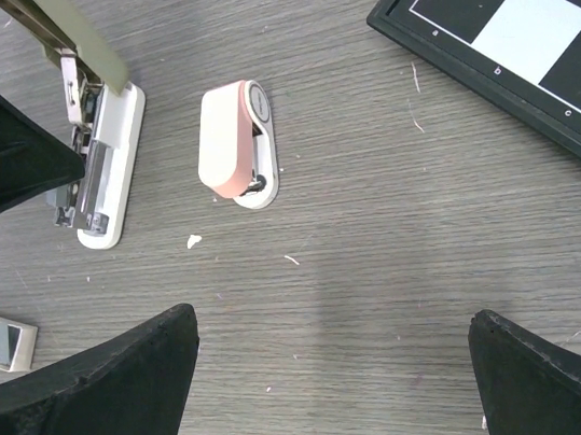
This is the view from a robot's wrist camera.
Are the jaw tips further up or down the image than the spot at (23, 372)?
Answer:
up
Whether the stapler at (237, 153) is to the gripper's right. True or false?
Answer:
false
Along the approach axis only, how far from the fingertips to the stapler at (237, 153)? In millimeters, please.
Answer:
~102 mm
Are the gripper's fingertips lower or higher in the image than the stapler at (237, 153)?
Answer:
lower
